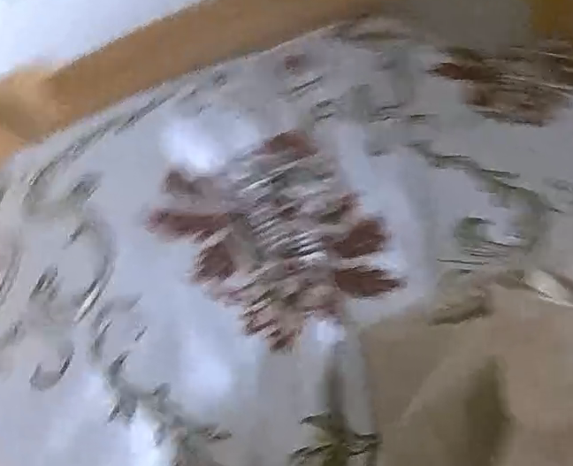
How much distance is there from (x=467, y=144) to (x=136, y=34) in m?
0.34

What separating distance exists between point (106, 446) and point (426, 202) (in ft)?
0.83

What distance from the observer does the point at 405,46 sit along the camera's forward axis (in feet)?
1.85

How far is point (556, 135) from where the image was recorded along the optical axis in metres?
0.45

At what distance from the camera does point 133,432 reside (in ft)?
0.93

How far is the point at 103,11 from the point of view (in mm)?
658

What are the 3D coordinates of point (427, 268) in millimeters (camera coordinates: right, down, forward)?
(83, 21, 382)

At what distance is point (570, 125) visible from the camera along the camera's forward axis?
0.45 meters

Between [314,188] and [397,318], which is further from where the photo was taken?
[314,188]

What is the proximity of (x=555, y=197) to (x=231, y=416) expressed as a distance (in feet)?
0.82

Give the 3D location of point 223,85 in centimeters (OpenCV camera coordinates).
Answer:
(-5.3, -11.6, 51.1)

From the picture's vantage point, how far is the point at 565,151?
1.418ft

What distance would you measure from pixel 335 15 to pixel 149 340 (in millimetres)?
376

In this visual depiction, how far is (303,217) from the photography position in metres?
0.40

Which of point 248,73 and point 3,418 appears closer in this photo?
point 3,418

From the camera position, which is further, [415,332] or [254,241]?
[254,241]

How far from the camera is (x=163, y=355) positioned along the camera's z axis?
0.32 meters

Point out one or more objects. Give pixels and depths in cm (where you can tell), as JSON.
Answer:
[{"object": "beige garment", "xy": [528, 439]}, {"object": "floral bedspread", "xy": [262, 226], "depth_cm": 38.4}]
